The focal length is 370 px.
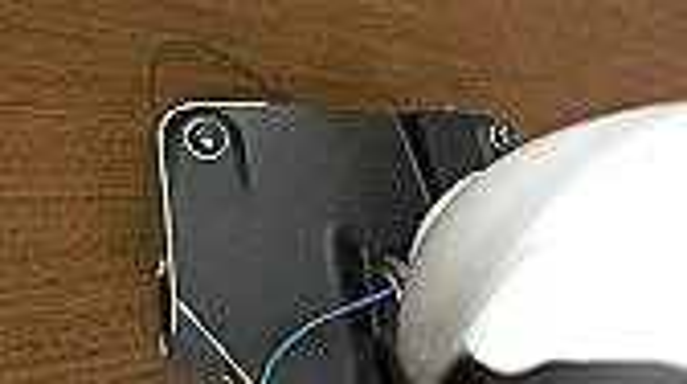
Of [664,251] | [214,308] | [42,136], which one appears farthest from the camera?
[42,136]

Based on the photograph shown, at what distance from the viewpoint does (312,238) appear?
49.3 centimetres

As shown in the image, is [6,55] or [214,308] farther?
[6,55]

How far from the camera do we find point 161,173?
0.455 meters

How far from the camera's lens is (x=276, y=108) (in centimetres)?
54.1

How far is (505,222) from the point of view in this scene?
136mm

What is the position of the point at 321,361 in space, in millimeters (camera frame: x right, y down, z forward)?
(-28, 209, 456)

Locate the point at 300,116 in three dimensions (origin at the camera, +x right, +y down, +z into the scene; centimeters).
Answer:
(-6.4, -11.4, 55.5)

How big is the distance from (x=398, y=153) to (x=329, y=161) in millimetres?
170

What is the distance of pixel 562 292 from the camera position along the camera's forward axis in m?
0.143

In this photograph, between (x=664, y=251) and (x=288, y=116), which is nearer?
(x=664, y=251)

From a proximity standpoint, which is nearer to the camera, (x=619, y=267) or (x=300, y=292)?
(x=619, y=267)

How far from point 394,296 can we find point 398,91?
452mm

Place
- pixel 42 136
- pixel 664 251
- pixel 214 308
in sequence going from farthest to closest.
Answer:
pixel 42 136 → pixel 214 308 → pixel 664 251

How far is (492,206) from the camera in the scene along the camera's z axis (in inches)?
5.77

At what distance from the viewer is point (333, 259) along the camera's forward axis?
48.9 centimetres

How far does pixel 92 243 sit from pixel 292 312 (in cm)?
29.2

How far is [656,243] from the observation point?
0.141 metres

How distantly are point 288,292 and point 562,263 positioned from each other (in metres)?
0.367

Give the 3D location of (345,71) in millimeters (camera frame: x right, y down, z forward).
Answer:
(4, -239, 733)

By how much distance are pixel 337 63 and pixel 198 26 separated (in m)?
0.260

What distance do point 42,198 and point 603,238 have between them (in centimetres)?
64.8

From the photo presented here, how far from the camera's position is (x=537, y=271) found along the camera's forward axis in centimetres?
13.6
